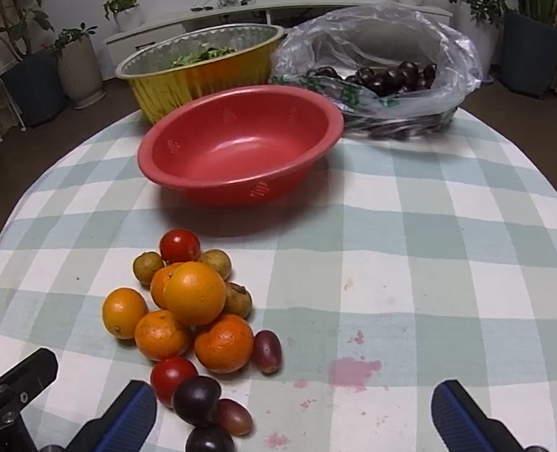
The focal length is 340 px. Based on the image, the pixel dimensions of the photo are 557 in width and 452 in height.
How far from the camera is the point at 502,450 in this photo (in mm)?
54

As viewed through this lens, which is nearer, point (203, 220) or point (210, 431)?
point (210, 431)

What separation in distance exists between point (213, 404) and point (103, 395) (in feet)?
0.331

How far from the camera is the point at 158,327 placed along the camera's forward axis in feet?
0.631

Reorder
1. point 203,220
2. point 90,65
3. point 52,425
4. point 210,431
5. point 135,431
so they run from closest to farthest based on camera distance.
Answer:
point 135,431 → point 210,431 → point 52,425 → point 203,220 → point 90,65

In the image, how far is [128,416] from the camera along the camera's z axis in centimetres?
7.9

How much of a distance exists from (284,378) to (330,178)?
0.197 m

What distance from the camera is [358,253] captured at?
25.4 centimetres

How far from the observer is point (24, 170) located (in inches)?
61.56

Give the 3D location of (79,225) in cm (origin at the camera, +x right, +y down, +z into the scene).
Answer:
(-21.8, -1.0, 32.8)

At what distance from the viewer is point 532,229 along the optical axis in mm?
258

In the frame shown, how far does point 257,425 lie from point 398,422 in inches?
3.24

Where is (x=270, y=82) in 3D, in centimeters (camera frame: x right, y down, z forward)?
(-1.1, -17.7, 39.0)

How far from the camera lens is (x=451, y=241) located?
25.5 cm

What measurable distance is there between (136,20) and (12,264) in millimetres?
2079

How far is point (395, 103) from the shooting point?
0.304 m

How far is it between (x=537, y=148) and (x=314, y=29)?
55.58 inches

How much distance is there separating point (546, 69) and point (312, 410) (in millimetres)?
2311

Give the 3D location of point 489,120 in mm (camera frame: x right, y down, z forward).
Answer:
(1001, -563, 1378)

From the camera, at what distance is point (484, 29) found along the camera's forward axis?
1.444 metres

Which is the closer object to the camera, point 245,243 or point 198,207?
point 245,243

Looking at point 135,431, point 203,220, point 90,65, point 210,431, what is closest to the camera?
point 135,431
